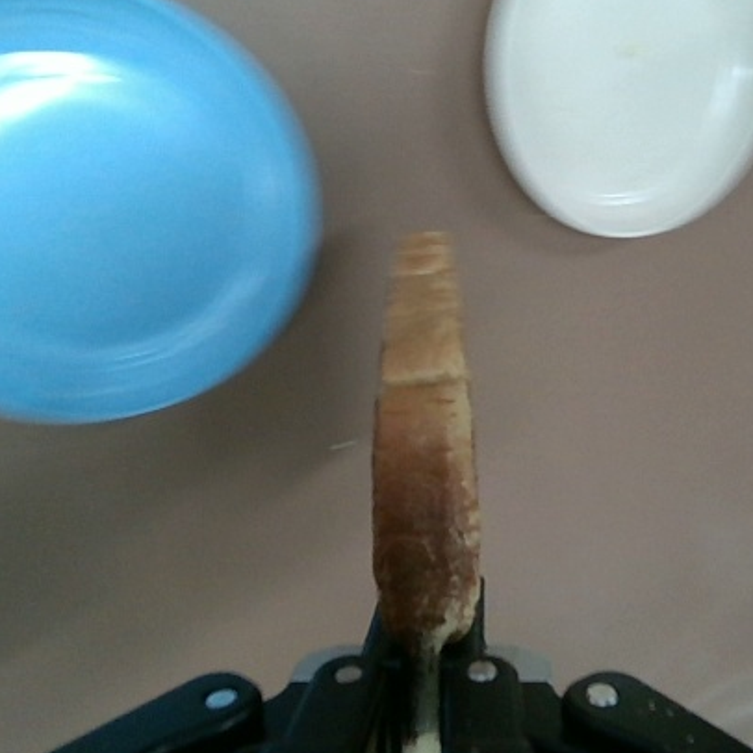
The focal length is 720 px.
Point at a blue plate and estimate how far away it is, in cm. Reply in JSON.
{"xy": [97, 197], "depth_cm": 33.4}
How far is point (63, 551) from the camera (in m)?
0.39
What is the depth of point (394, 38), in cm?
37.5
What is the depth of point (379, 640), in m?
0.13
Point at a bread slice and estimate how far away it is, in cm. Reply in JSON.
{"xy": [423, 442], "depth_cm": 12.0}
